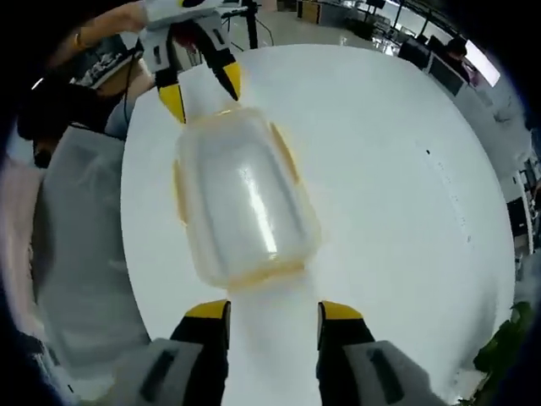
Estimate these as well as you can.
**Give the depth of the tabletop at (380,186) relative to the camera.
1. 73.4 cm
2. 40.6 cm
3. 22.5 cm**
3. 22.5 cm

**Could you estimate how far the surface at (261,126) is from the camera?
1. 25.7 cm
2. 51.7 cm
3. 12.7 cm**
1. 25.7 cm

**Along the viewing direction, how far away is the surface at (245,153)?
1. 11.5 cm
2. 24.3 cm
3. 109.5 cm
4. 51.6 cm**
2. 24.3 cm

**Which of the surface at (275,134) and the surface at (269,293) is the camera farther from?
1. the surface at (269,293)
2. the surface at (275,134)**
2. the surface at (275,134)

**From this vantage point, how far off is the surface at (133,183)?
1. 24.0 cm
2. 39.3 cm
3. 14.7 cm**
1. 24.0 cm

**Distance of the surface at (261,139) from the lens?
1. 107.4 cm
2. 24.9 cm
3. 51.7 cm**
2. 24.9 cm

